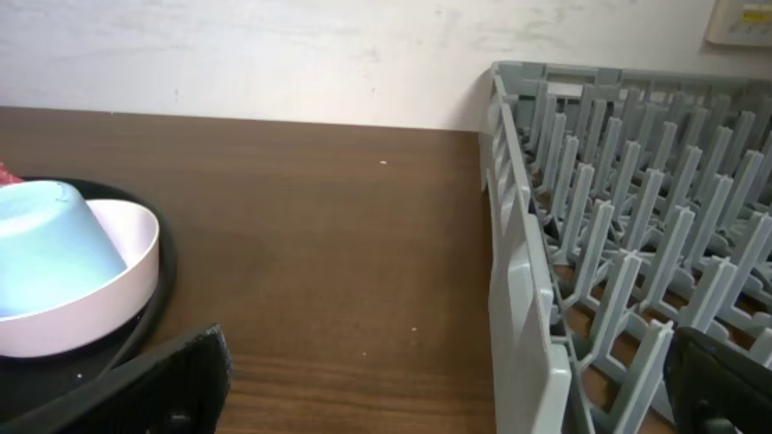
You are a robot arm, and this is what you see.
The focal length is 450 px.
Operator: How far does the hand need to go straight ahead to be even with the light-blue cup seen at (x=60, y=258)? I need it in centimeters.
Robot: 14.9
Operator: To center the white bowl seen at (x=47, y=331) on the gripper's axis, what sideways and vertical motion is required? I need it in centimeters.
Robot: 22.9 left; 11.6 down
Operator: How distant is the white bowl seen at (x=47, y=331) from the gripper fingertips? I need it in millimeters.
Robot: 287
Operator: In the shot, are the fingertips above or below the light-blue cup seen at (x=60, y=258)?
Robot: below
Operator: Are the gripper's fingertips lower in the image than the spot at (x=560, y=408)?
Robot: no
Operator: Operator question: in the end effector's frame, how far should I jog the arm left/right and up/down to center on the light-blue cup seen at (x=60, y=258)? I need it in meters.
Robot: 0.226 left; 0.080 down
